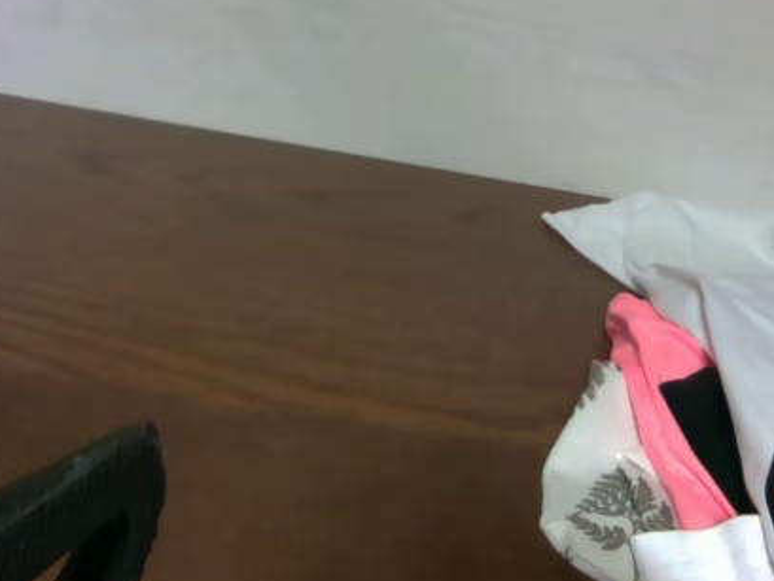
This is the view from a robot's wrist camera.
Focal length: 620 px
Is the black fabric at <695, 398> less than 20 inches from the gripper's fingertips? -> Yes
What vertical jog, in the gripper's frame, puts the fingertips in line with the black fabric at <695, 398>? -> 5.4 inches down
